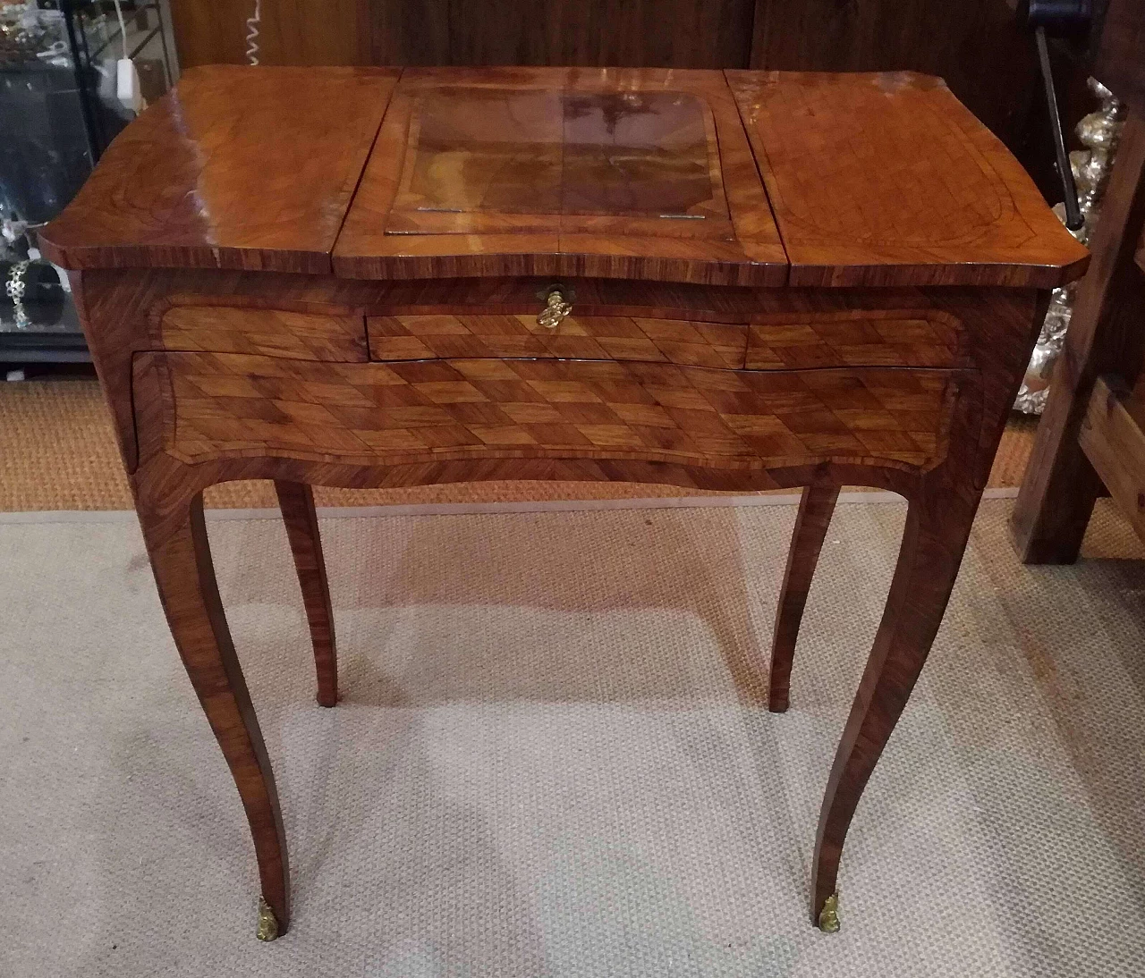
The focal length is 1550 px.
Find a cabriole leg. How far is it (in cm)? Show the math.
Location: (219, 687)
Endpoints: (167, 511), (284, 930)
Span in the image = √((284 - 167)² + (930 - 511)²) = 435 px
Physical span ≈ 32.4 cm
Distance = focal length × physical span / span in the image = 1550 × 32.4 / 435 = 115.4 cm
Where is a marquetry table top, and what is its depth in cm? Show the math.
Location: (571, 177)
Endpoints: (97, 170), (1043, 201)
Span in the image = √((1043 - 97)² + (201 - 170)²) = 947 px
Physical span ≈ 65.1 cm
Distance = focal length × physical span / span in the image = 1550 × 65.1 / 947 = 106.6 cm
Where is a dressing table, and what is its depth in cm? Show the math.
Location: (561, 323)
Endpoints: (89, 323), (1042, 315)
Span in the image = √((1042 - 89)² + (323 - 315)²) = 953 px
Physical span ≈ 63.5 cm
Distance = focal length × physical span / span in the image = 1550 × 63.5 / 953 = 103.3 cm
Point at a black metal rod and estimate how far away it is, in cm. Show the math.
Location: (1059, 135)
Endpoints: (1038, 28), (1075, 229)
Span in the image = √((1075 - 1038)² + (229 - 28)²) = 204 px
Physical span ≈ 15.4 cm
Distance = focal length × physical span / span in the image = 1550 × 15.4 / 204 = 117.0 cm
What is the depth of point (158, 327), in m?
0.993
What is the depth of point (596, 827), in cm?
141.7
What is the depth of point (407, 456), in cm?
104.8
